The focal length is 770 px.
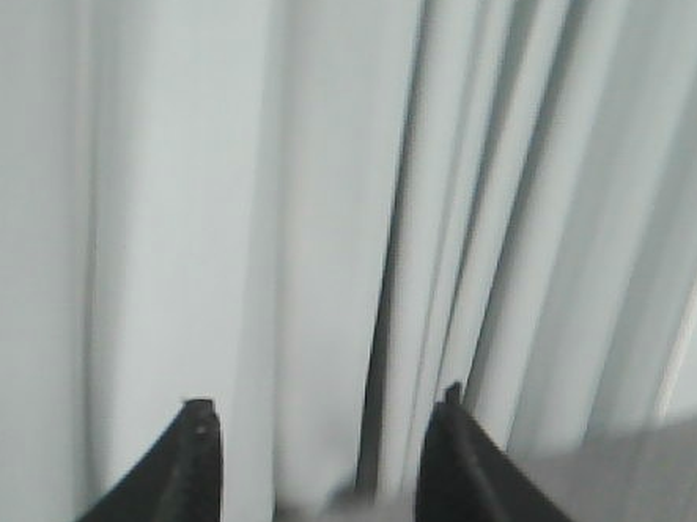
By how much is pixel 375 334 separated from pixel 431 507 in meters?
0.553

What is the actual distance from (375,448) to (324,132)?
0.982 feet

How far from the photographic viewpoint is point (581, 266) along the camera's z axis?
0.740 meters

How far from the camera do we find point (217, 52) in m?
0.441

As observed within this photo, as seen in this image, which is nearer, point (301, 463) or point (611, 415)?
point (301, 463)

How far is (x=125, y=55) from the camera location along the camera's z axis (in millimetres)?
442

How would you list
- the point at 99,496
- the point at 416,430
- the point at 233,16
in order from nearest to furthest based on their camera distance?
the point at 233,16, the point at 99,496, the point at 416,430

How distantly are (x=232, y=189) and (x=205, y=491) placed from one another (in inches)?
15.22

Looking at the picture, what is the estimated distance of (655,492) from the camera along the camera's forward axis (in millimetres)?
732

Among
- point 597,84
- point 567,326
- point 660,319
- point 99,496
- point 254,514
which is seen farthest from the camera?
point 660,319

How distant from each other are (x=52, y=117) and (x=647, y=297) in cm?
60.9

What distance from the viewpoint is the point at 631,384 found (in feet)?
2.745

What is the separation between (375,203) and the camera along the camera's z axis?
0.581m

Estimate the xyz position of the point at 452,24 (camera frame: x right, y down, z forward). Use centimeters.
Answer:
(7.2, -16.4, 53.6)

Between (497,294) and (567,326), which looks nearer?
(497,294)

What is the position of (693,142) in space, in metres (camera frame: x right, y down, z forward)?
(0.326, -0.113, 0.745)

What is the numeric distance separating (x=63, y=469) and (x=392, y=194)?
297 mm

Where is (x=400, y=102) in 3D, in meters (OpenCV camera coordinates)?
(0.037, -0.114, 0.554)

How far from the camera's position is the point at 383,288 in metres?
0.630

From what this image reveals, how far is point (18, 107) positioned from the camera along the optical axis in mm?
405

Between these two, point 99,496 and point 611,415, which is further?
point 611,415

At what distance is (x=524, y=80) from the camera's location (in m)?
0.600
